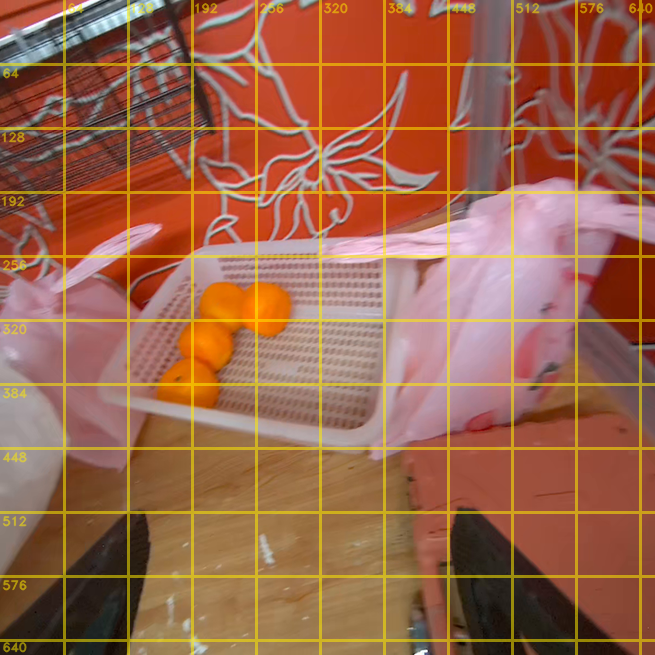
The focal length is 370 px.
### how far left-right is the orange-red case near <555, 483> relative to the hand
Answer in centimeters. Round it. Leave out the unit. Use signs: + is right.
20

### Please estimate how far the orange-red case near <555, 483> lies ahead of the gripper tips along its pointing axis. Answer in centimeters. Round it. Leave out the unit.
14

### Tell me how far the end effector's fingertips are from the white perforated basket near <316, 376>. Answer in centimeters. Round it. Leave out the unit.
39

